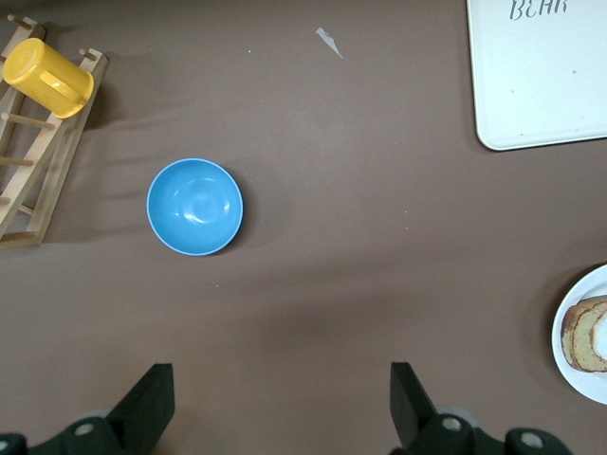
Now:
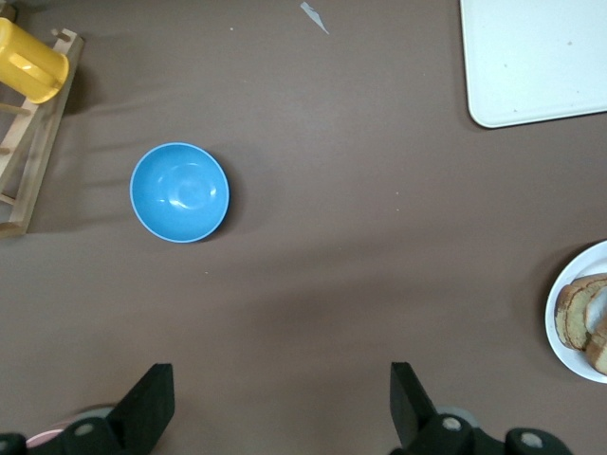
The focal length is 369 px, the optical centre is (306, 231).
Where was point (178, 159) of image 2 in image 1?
[194, 174]
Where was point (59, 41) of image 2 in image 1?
[85, 59]
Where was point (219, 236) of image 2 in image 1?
[231, 250]
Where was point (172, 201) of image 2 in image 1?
[186, 215]
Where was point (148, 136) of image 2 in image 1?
[165, 152]
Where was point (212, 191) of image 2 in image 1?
[226, 206]
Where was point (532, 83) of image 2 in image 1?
[538, 109]
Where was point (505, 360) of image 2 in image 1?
[512, 380]
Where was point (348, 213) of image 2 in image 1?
[358, 230]
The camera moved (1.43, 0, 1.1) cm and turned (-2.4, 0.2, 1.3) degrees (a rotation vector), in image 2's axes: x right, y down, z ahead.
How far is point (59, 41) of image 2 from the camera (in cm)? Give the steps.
In image 1: (85, 59)
Lens distortion: small
Without the rotation = (85, 59) rotated by (2.4, -0.2, -1.3) degrees = (75, 45)
Disparity in x = 75 − 59 = 16 px
Pixels from centre = 75 − 306 = -231 px
Depth = (focal length × move right − pixels from centre × move ahead) ÷ disparity = (369 × 1.43 − (-231) × 1.1) ÷ 16 = (527.67 − (-254.1)) ÷ 16 = 781.77 ÷ 16 = 48.9 cm
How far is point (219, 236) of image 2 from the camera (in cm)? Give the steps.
In image 1: (231, 250)
Lens distortion: small
Without the rotation = (231, 250) rotated by (2.4, -0.2, -1.3) degrees = (230, 236)
Disparity in x = 230 − 219 = 11 px
Pixels from centre = 230 − 306 = -76 px
Depth = (focal length × move right − pixels from centre × move ahead) ÷ disparity = (369 × 1.43 − (-76) × 1.1) ÷ 11 = (527.67 − (-83.6)) ÷ 11 = 611.27 ÷ 11 = 55.6 cm
